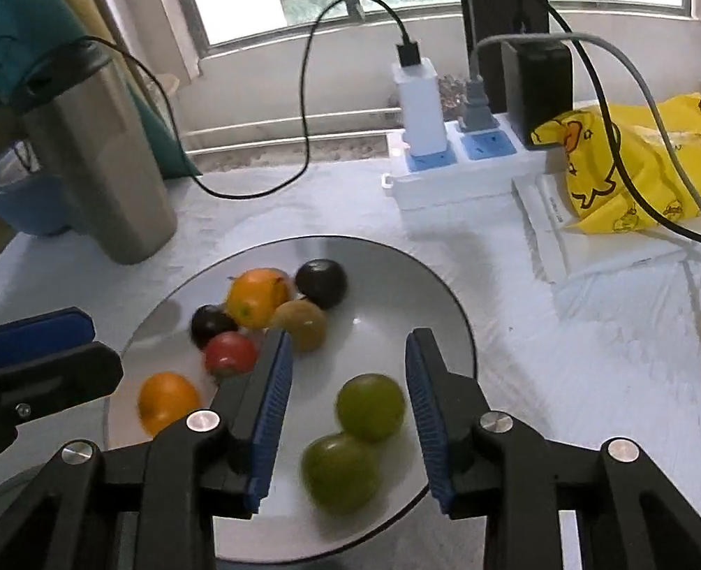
Distance between the spot at (659,323) and the power strip at pixel (452,163) please -> 0.16 m.
Kindly provide the distance between the dark fruit at pixel (321,281) and the green fruits at pixel (370,407). -> 0.08 m.
What's the distance from my viewpoint to the yellow bag at pixel (655,163)? -> 0.17 m.
I need the actual distance from the spot at (31,187) to the yellow bag at pixel (655,163), not the on-screen one. -> 0.46 m.
